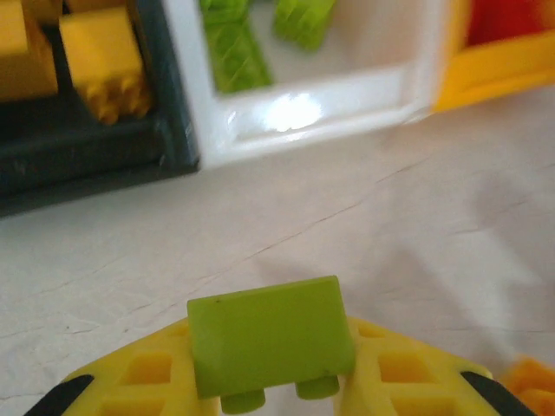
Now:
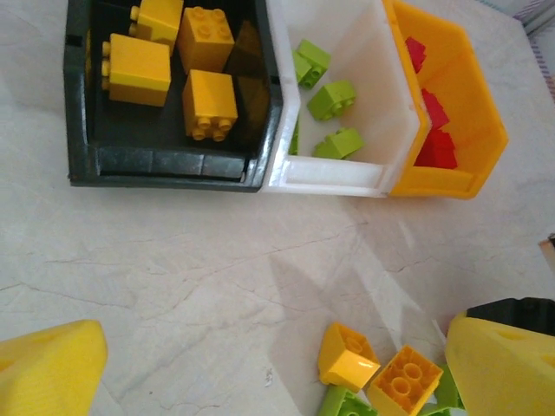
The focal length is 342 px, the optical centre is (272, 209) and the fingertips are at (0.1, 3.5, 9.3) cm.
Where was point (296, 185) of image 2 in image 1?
[260, 141]
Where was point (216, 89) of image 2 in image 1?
[102, 36]
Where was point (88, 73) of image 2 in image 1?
out of view
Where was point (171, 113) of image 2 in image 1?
[69, 93]
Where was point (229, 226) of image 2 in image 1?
[182, 232]
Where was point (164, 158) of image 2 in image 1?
[21, 165]
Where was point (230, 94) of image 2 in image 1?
[125, 34]
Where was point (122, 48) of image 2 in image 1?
out of view
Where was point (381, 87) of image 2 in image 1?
out of view
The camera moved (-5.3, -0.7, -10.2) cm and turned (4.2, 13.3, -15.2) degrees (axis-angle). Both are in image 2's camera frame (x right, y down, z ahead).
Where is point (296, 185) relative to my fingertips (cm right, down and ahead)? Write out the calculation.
In image 1: (260, 141)
Lens distortion: small
With the camera's turn undone = (260, 141) rotated by (-4.2, -13.3, 15.2) degrees = (196, 154)
Parallax in x = 196 - 296 = -100 px
Pixels from centre = 196 - 272 = -76 px
Depth = (focal length * move right - pixels from centre * move ahead) / parallax = (342 * (-5.3) - (-76) * (-10.2)) / (-100) = (-1812.6 - 775.2) / (-100) = -2587.8 / (-100) = 25.9 cm
Right of the camera = (x - centre x) * depth / focal length = (296 - 272) * 25.9 / 342 = 1.8 cm
Down from the camera = (y - centre y) * depth / focal length = (185 - 209) * 25.9 / 342 = -1.8 cm
Offset = (right, down, depth) - fingertips = (1.8, -1.8, 25.9) - (0.1, 3.5, 9.3) = (1.7, -5.3, 16.6) cm
Between the fingers? no
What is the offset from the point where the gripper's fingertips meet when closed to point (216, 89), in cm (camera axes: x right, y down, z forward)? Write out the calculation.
In image 1: (102, 36)
Lens distortion: small
With the camera's turn undone = (102, 36) rotated by (-4.2, -13.3, 15.2) degrees = (56, -8)
Parallax in x = 56 - 216 = -160 px
Pixels from centre = 56 - 272 = -216 px
Depth = (focal length * move right - pixels from centre * move ahead) / parallax = (342 * (-5.3) - (-216) * (-10.2)) / (-160) = (-1812.6 - 2203.2) / (-160) = -4015.8 / (-160) = 25.1 cm
Right of the camera = (x - centre x) * depth / focal length = (216 - 272) * 25.1 / 342 = -4.1 cm
Down from the camera = (y - centre y) * depth / focal length = (89 - 209) * 25.1 / 342 = -8.8 cm
Offset = (right, down, depth) - fingertips = (-4.1, -8.8, 25.1) - (0.1, 3.5, 9.3) = (-4.2, -12.3, 15.8) cm
Between the fingers? no
